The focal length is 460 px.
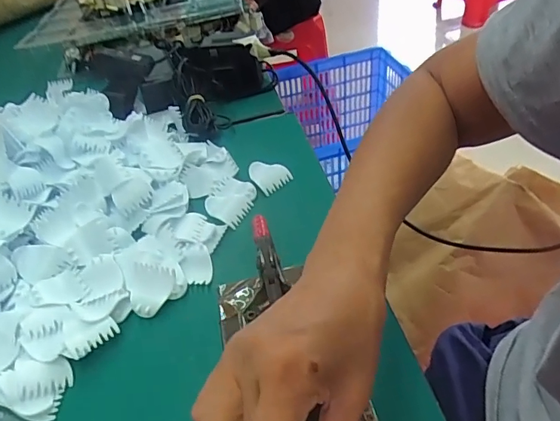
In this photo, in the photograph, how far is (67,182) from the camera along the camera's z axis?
1.549ft

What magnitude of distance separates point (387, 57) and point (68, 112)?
115.0 centimetres

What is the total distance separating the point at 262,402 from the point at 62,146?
40.5cm

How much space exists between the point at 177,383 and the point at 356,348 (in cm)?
19.8

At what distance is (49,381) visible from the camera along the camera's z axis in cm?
35.3

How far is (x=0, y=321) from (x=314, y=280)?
0.930 feet

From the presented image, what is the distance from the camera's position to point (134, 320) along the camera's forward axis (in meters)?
0.40

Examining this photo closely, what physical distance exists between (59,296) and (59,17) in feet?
2.15

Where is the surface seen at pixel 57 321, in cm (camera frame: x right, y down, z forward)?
(-18.8, 9.3, 38.4)

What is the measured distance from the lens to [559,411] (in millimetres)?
340

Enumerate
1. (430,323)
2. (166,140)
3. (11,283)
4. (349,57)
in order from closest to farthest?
(11,283), (166,140), (430,323), (349,57)

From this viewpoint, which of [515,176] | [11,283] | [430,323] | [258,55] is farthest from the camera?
[430,323]

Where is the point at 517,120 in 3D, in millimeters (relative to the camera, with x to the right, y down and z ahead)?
(167, -63, 322)

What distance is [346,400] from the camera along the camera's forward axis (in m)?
0.23

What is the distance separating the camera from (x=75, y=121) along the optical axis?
52.6 cm

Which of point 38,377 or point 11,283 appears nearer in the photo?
point 38,377

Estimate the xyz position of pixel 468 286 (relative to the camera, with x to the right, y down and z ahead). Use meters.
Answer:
(0.301, 0.120, 0.729)

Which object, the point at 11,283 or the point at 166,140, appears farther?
the point at 166,140

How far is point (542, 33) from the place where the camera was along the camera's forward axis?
27.9cm

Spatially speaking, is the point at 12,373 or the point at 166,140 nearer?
the point at 12,373

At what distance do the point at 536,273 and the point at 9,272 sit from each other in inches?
28.47

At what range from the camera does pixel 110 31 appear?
0.72 m

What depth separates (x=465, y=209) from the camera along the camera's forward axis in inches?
27.72
